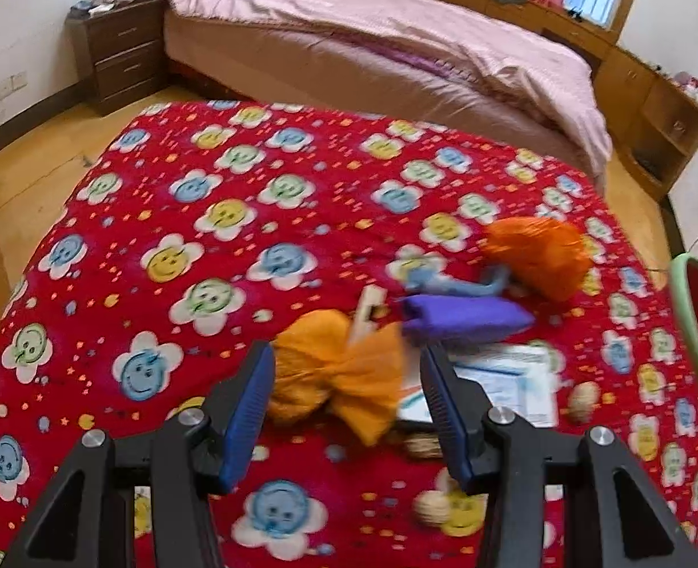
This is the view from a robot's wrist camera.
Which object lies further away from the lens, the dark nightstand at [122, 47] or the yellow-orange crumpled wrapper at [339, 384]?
The dark nightstand.

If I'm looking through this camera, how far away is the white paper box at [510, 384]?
16.6 centimetres.

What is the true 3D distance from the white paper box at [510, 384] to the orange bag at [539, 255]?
8.6 centimetres.

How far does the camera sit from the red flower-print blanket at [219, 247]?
21.7 centimetres.

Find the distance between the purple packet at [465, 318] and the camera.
16.1 centimetres.

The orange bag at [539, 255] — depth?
20.0 centimetres.

